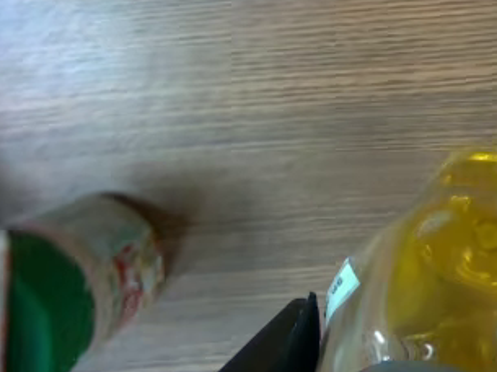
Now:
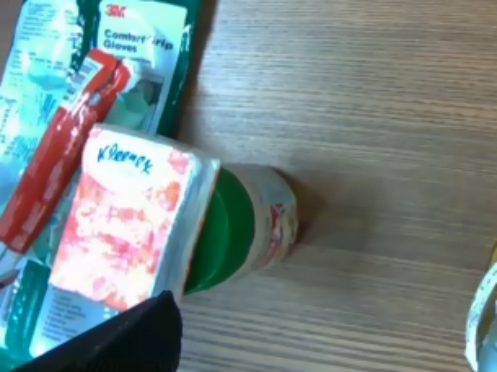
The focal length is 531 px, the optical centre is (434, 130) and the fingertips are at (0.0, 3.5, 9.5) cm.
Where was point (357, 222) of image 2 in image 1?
[236, 237]
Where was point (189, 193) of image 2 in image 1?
out of view
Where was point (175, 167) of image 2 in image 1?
out of view
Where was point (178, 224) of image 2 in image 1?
out of view
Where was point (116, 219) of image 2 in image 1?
out of view
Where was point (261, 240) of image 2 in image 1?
[109, 306]
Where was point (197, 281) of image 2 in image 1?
out of view
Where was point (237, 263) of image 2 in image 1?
[77, 351]
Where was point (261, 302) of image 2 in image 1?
[139, 354]
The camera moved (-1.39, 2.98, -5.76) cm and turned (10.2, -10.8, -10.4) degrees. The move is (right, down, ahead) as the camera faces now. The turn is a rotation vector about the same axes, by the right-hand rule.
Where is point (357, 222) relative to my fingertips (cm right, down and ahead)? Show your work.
Match in image 1: (236, 237)
Lens distortion: small
With the camera's turn undone = (236, 237) rotated by (-10.2, 10.8, 10.4) degrees = (313, 302)
Disparity in y = 302 - 222 = 80 px
Pixels from centre = 302 - 130 = 172 px
Depth = (focal length * move down - pixels from centre * move ahead) / disparity = (531 * 2.98 - 172 * (-5.76)) / 80 = (1582.38 - (-990.72)) / 80 = 2573.1 / 80 = 32.2 cm
Right of the camera = (x - centre x) * depth / focal length = (357 - 434) * 32.2 / 531 = -4.7 cm
Down from the camera = (y - centre y) * depth / focal length = (222 - 130) * 32.2 / 531 = 5.6 cm
Offset = (right, down, depth) - fingertips = (-4.7, 5.6, 32.2) - (0.0, 3.5, 9.5) = (-4.7, 2.1, 22.7) cm
Is that point where the fingertips would close? no
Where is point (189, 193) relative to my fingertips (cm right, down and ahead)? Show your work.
Match in image 1: out of view, so can't triangulate
Depth ≈ 23.1 cm
Right of the camera = (x - centre x) * depth / focal length = (189 - 434) * 23.1 / 531 = -10.7 cm
Down from the camera = (y - centre y) * depth / focal length = (193 - 130) * 23.1 / 531 = 2.7 cm
Offset = (right, down, depth) - fingertips = (-10.7, 2.7, 23.1) - (0.0, 3.5, 9.5) = (-10.7, -0.8, 13.6) cm
Is that point where the fingertips would close? no
